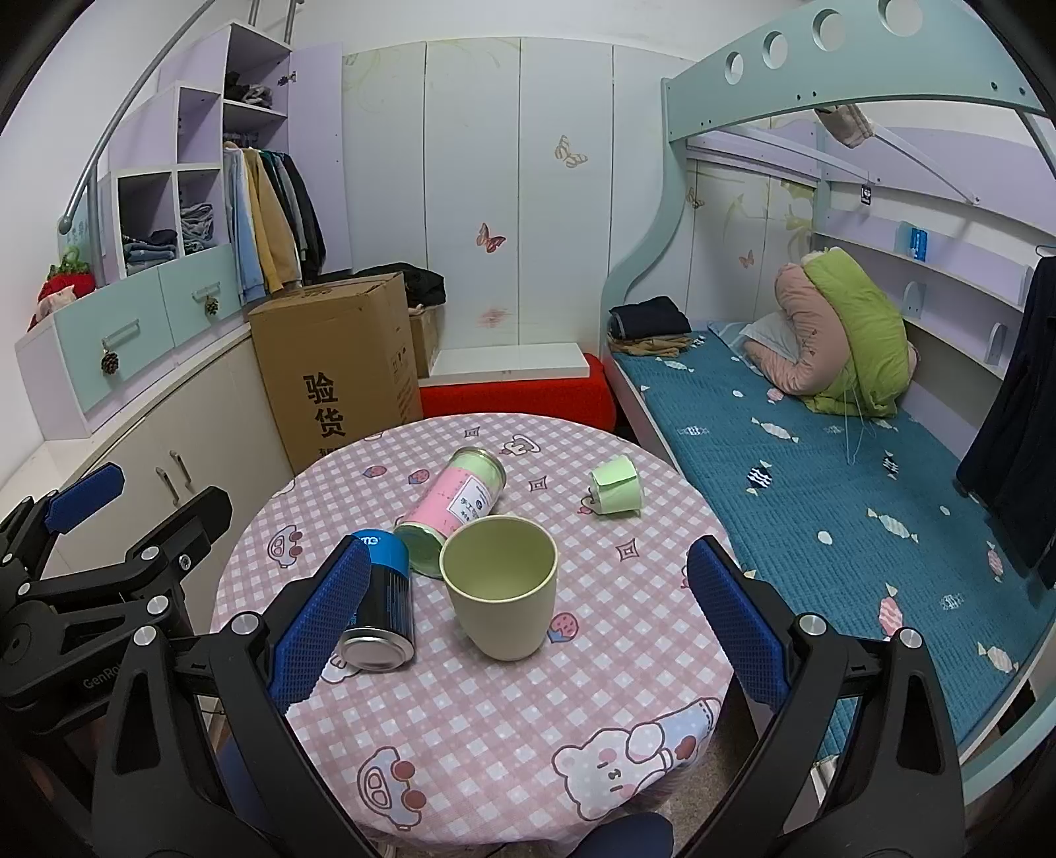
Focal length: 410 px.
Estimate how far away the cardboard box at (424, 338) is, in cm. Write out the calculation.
Physical size ≈ 27.7 cm
Endpoints: (424, 308), (424, 377)
Size in the image = 377 − 308 = 69 px
Depth = focal length × physical size / size in the image = 410 × 27.7 / 69 = 164.6 cm
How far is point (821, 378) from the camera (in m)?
1.157
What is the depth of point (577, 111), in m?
1.337
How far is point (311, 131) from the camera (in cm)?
120.8
